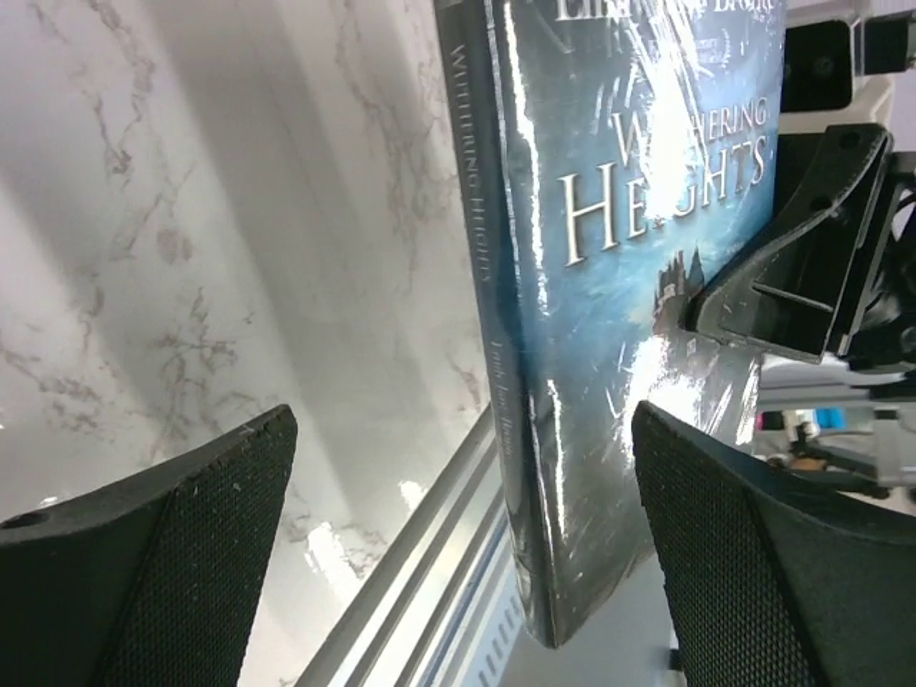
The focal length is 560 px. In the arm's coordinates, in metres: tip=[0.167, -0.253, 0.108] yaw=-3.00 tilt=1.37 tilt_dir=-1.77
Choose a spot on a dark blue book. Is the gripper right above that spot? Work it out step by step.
Dark blue book: pixel (616, 122)
Spot straight below the gripper: (216, 441)
Gap right in the picture ≈ 0.003 m
Gap up in the picture ≈ 0.076 m
Picture right, in the arm's axes = (cos(yaw), sin(yaw)) = (cos(-3.00), sin(-3.00)) = (-0.990, -0.141)
Picture up, in the arm's axes = (-sin(yaw), cos(yaw)) = (0.141, -0.990)
Move = gap right × picture right + gap up × picture up = 0.003 × (-0.990, -0.141) + 0.076 × (0.141, -0.990) = (0.008, -0.076) m
New position = tip + move = (0.167, -0.253) + (0.008, -0.076) = (0.175, -0.329) m
Length of the move = √(0.008² + (-0.076)²) = 0.076 m
Lined up (within 0.02 m)? 0.076 ≥ 0.02, so no
